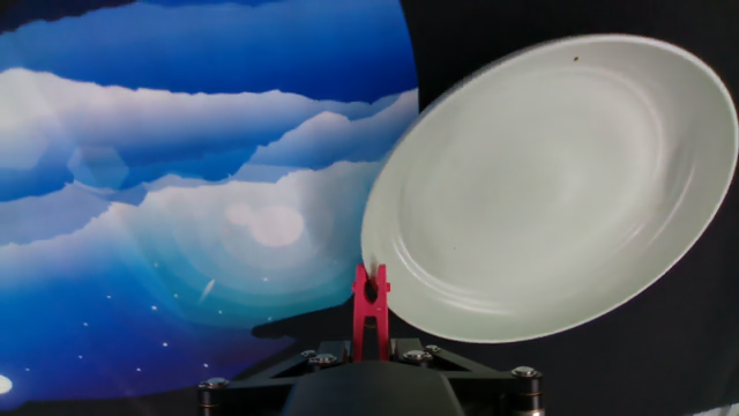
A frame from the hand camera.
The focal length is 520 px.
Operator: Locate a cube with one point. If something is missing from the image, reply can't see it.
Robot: can't see it
Operator: Which is further off, the point at column 281, row 81 or the point at column 86, row 246?
Robot: point at column 86, row 246
Operator: what is distance of the pale green plate at column 554, row 184 to the camera
(Unit: centimetres) Round it. If something is missing from the image, reply can't see it.
Robot: 27
Operator: What distance is the point at column 152, row 140 from the camera at in centimetres? Round it.
Robot: 24
